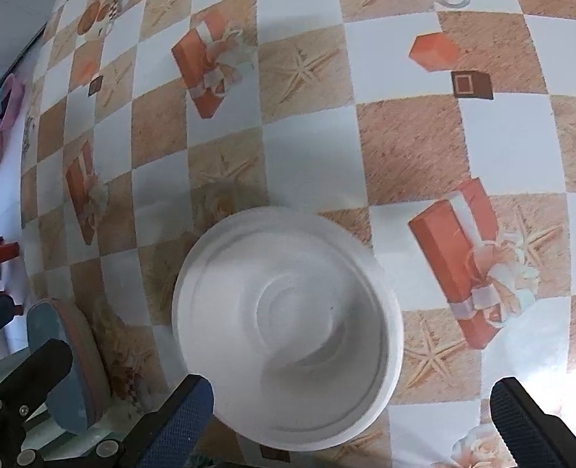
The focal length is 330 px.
The spot at <499, 203> is how far from the camera, in m?
roughly 0.174 metres
Looking at this photo, is the spot at <477, 212> or the spot at <357, 180> farther from where the picture was taken?
the spot at <357, 180>
Estimate depth: the spot at <505, 69>. Report lengths in m.
roughly 0.166 metres
Tell me the distance from the viewpoint to the spot at <178, 411>. Report lengths in m.
roughly 0.082 metres
How far do you reckon the spot at <571, 316> is from the spot at <178, 411>, in m?
roughly 0.229 metres
Give the depth of the spot at <571, 316> relative to the camera. Report lengths in m.
roughly 0.154 metres
depth from camera for the spot at <292, 118>
Report lengths in m.
roughly 0.221 metres
how far the spot at <505, 69> from the spot at <357, 180>
Report lengths in m.
roughly 0.129 metres
